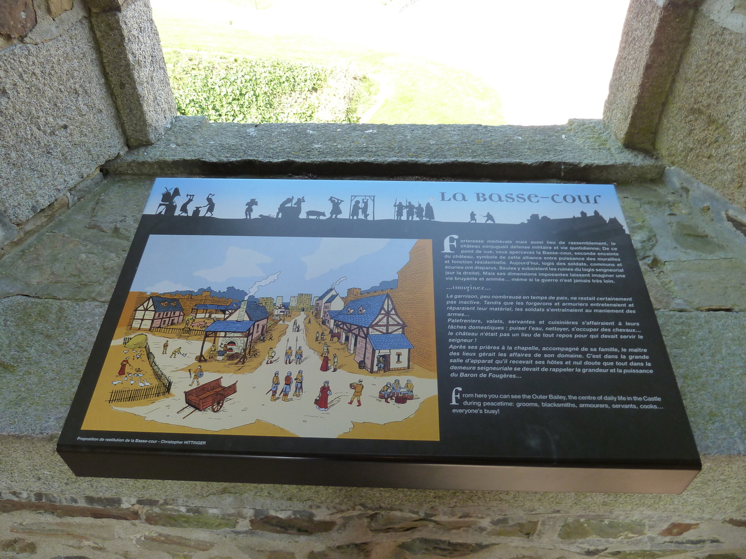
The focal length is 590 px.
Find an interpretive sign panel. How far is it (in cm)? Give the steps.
Position in the image: (380, 340)
Endpoints: (98, 335), (663, 349)
Size in the image = √((663 - 98)² + (349 - 335)²) = 565 px
Real size ≈ 78.0 cm
Distance = focal length · real size / size in the image = 590 · 78.0 / 565 = 81.5 cm
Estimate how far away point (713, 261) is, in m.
0.99
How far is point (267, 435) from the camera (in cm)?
75.0
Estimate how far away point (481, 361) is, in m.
0.80
